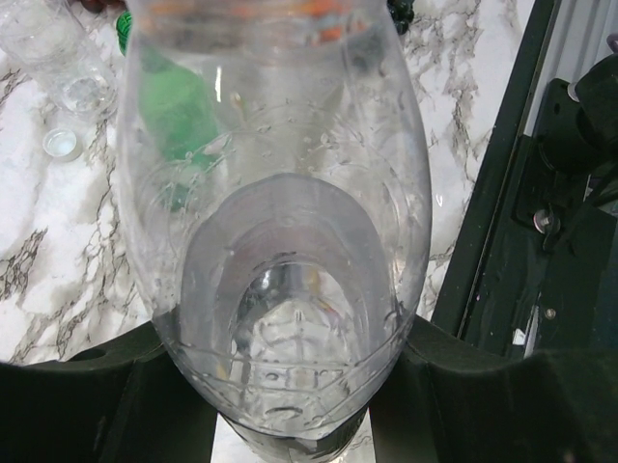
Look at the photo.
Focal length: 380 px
Measure how far pixel (x=545, y=80) and pixel (x=493, y=261) are from each other. Answer in cm. Answer in JSON. -> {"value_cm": 25.1}
What distance is pixel (x=42, y=218) from the camera at? Answer in cm. Answer in JSON. -> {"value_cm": 36.0}
What's the depth to pixel (x=493, y=261)? Answer in cm. Answer in JSON. -> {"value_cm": 39.6}
Distance from pixel (x=461, y=91) to pixel (x=42, y=218)? Answer in cm. Answer in JSON. -> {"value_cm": 47.2}
Does pixel (x=30, y=312) appear deeper in the image than pixel (x=506, y=114)? Answer in JSON. -> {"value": false}
